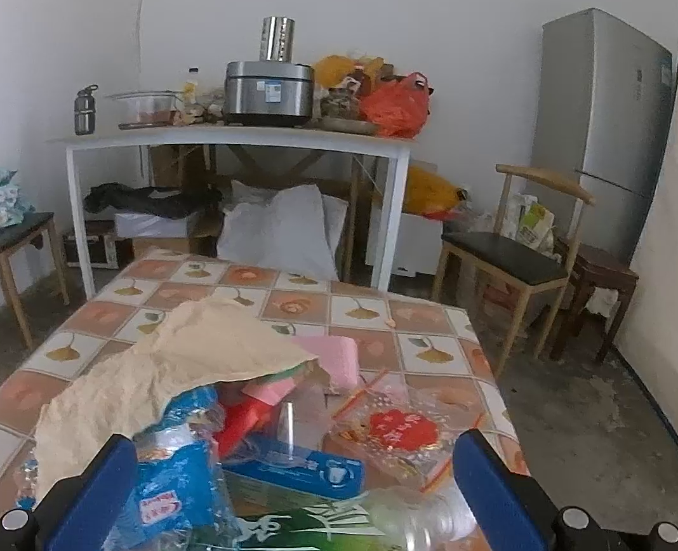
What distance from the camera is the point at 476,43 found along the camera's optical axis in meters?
1.992

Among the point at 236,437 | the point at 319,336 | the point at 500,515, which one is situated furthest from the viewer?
the point at 319,336

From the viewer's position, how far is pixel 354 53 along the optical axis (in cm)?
201.5

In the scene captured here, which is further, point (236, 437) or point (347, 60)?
point (347, 60)

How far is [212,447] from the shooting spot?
0.204 meters

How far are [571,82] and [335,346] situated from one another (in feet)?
6.791

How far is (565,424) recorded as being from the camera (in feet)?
3.657

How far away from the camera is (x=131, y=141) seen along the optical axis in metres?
1.092

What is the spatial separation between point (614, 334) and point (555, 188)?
68.7 cm

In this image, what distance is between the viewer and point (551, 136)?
192.5 centimetres

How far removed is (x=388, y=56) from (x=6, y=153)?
2115 mm

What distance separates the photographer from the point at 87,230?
1.706 meters

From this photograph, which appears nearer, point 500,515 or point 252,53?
point 500,515

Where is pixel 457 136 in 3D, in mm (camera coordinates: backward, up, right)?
(-2260, 872, 744)

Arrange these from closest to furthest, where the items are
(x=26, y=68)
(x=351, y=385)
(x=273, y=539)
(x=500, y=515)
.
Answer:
(x=500, y=515)
(x=273, y=539)
(x=351, y=385)
(x=26, y=68)

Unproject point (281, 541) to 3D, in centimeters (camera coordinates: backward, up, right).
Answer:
(-19.0, -15.6, -3.0)

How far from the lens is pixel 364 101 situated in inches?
48.73

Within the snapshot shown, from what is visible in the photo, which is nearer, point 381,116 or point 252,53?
point 381,116

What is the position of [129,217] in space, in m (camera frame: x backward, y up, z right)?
(-1.312, 0.240, -0.772)

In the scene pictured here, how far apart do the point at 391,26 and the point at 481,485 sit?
250.3cm

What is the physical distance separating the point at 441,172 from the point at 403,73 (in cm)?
65.9

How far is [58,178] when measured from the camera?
1.657 meters

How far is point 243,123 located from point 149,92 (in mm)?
467
